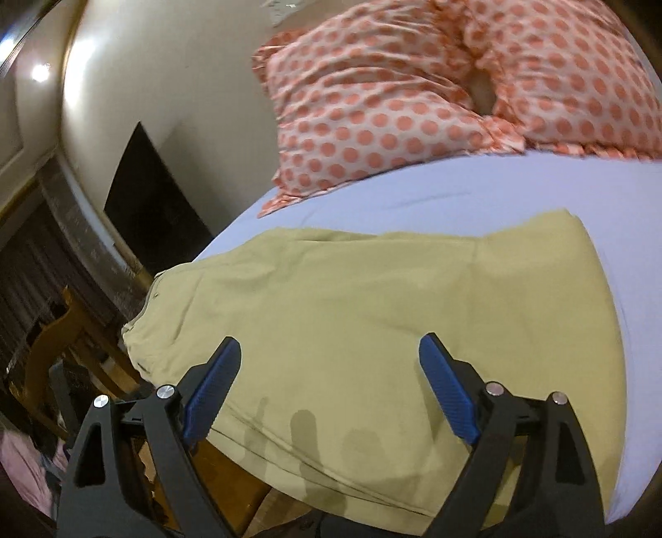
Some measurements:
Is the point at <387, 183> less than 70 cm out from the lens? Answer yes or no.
yes

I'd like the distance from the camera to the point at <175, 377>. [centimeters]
21.8 cm

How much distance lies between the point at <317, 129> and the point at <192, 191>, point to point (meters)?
0.811 m

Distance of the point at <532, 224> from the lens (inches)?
6.3 in

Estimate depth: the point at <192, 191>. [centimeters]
98.0 cm

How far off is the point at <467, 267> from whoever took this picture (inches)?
6.9 in

